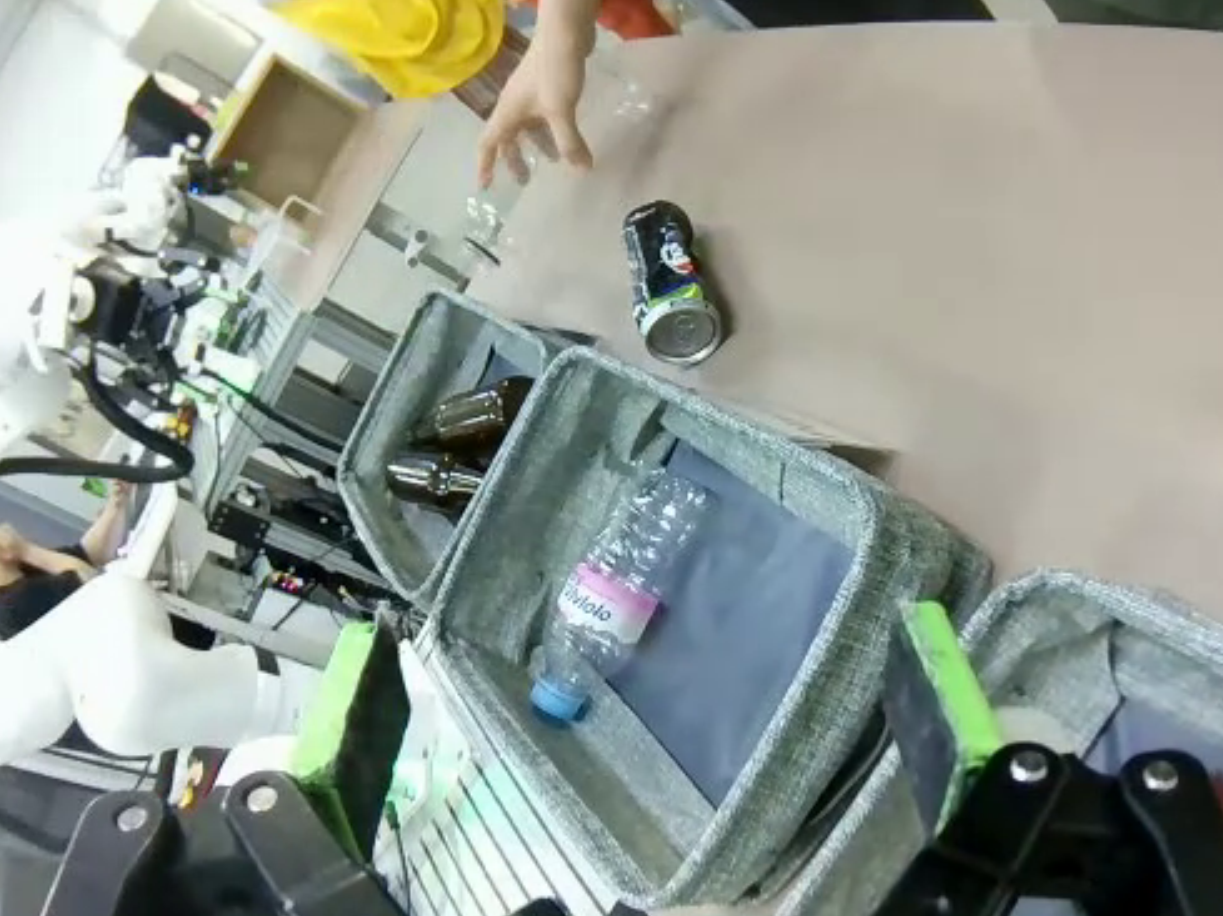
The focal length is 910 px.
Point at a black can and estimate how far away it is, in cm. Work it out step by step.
Location: (674, 284)
Endpoints: (633, 297), (702, 273)
Span in pixels = √((702 - 633)² + (297 - 273)²) = 73 px
Real span ≈ 5.2 cm
Distance from the camera = focal length · real span / span in pixels = 910 · 5.2 / 73 = 64.8 cm
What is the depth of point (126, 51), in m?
4.19
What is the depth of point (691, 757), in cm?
48.3
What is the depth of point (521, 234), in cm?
97.2
